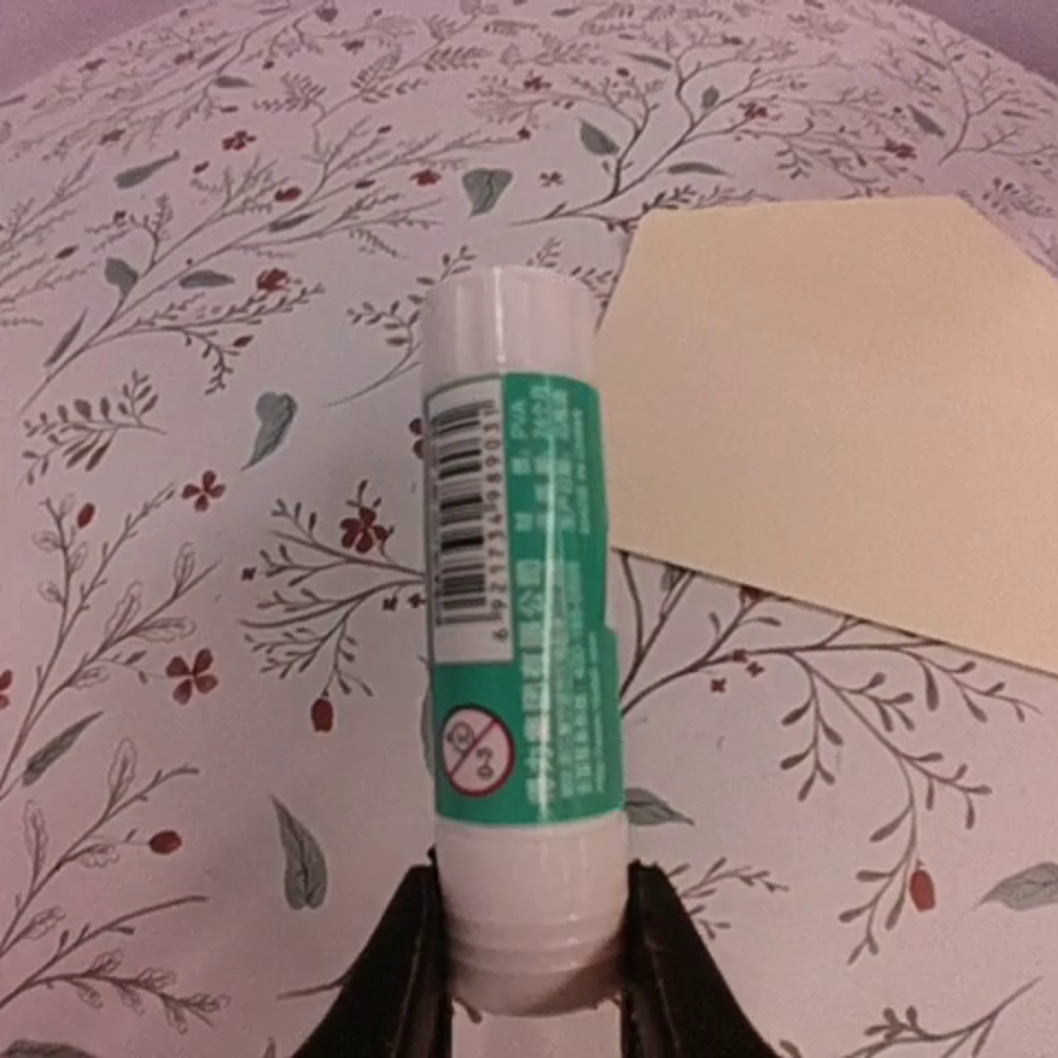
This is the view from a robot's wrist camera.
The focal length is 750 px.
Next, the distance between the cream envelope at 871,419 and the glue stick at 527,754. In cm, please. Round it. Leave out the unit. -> 18
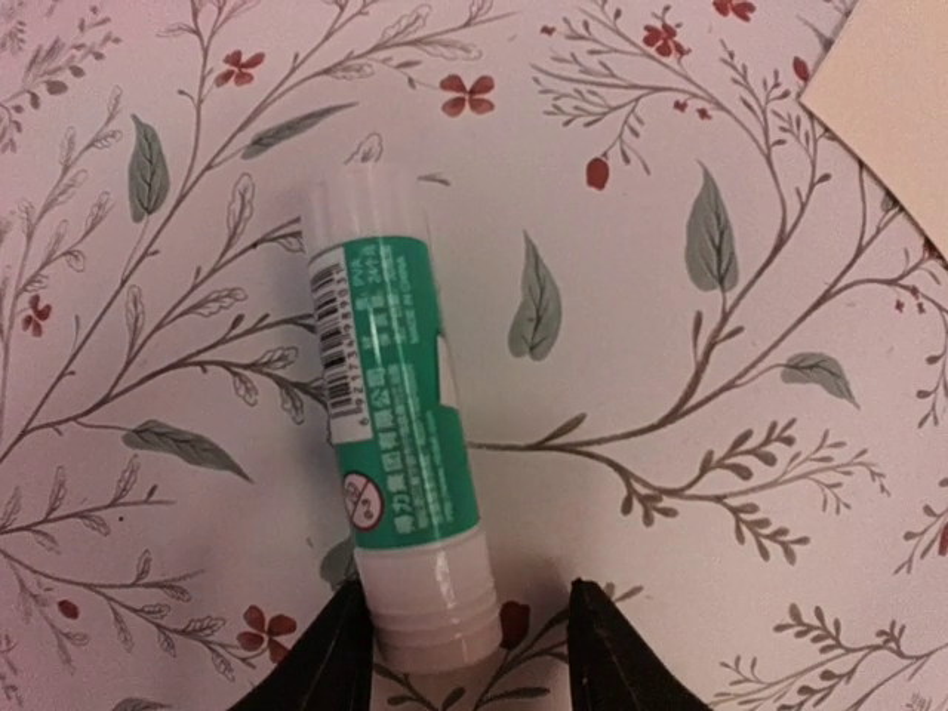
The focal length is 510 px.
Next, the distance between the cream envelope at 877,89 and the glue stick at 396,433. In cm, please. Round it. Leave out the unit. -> 18
